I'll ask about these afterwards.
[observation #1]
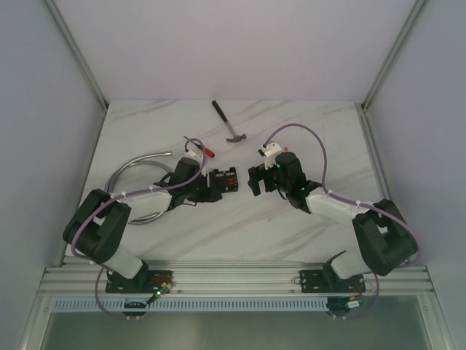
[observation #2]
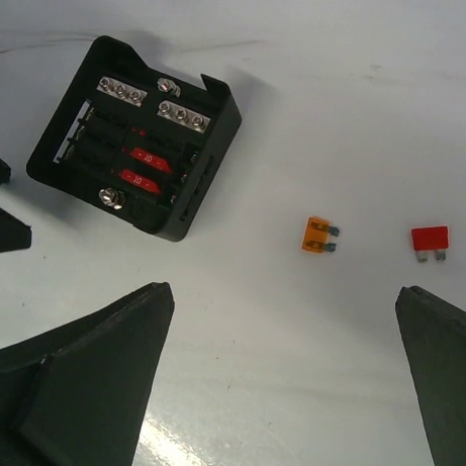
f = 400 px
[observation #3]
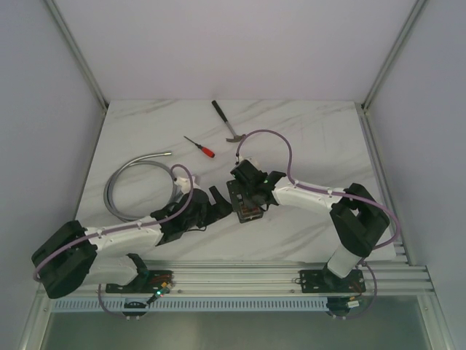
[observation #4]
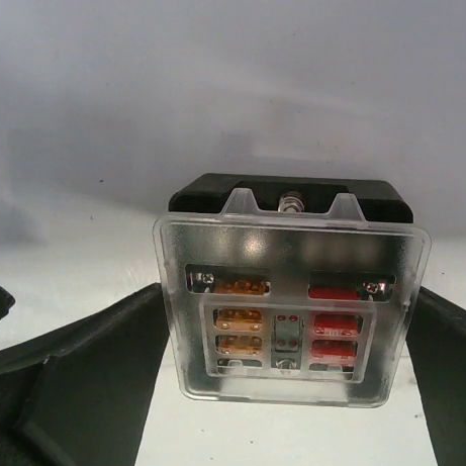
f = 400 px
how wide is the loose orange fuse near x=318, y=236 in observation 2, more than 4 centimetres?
no
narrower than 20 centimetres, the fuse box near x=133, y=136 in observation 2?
yes
